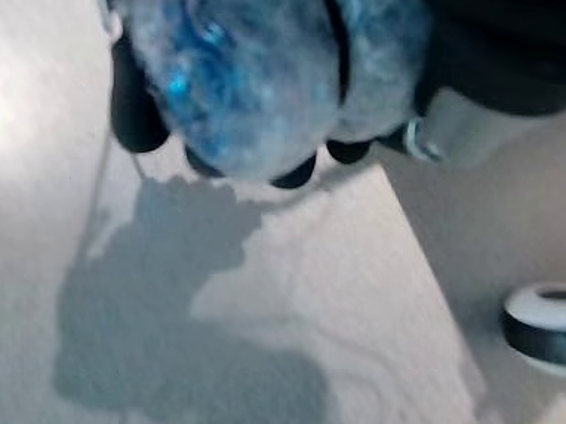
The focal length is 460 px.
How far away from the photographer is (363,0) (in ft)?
0.25

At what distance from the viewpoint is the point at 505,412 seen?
1.616 ft

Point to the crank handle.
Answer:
[268,52]

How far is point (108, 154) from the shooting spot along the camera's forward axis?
0.37m

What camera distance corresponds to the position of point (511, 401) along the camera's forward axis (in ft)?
1.63

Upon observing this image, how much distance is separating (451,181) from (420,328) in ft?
0.50

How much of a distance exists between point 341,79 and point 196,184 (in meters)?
0.33

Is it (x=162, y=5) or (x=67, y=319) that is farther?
(x=67, y=319)

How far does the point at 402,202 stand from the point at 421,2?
15.75 inches

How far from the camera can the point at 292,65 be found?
0.242ft

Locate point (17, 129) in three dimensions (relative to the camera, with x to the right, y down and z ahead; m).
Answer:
(-0.207, -0.064, 0.351)

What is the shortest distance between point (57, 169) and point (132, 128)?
0.931 feet

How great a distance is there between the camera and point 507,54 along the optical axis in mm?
70

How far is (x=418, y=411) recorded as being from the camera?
1.496ft

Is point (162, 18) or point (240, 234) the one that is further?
point (240, 234)

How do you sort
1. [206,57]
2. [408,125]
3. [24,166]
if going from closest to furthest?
[206,57] < [408,125] < [24,166]

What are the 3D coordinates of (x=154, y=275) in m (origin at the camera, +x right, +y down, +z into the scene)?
(-0.105, 0.051, 0.378)

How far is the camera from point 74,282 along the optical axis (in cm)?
35.8
